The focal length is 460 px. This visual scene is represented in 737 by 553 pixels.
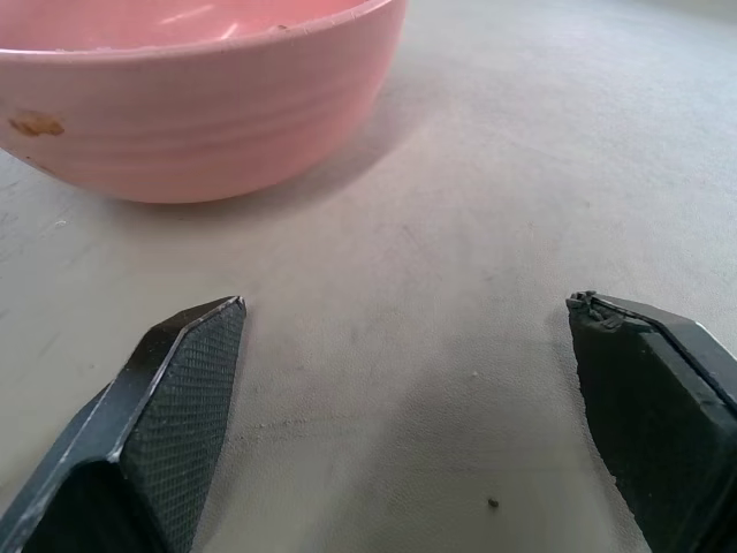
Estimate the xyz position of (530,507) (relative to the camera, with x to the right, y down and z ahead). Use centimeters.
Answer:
(3.0, 4.3, 8.2)

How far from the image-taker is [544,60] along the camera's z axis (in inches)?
8.03

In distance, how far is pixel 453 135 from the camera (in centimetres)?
16.5

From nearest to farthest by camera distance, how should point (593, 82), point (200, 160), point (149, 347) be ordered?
point (149, 347) < point (200, 160) < point (593, 82)

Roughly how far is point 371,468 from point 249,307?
0.048 metres

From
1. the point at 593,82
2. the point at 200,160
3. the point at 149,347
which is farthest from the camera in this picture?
the point at 593,82

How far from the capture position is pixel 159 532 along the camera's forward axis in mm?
61

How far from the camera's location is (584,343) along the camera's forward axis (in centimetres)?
8.7

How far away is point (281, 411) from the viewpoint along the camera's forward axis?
9.4cm

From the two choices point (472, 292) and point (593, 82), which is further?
point (593, 82)

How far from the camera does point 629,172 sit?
0.151 meters

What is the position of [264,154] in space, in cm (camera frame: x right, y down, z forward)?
(-2.4, -2.9, 11.0)

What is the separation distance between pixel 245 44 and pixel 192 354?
0.057 m

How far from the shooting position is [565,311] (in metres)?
0.112

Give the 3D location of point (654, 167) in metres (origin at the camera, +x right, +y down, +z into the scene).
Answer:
(0.099, -0.036, 0.153)

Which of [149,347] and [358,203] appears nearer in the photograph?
[149,347]

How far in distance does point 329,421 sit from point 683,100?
0.621ft

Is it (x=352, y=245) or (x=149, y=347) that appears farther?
(x=352, y=245)

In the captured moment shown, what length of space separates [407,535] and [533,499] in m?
0.024

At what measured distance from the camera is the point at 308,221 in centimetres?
13.2

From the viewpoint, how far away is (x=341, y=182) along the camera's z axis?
144mm

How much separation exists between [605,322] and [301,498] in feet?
0.214

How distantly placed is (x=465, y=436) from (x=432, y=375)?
0.048 feet
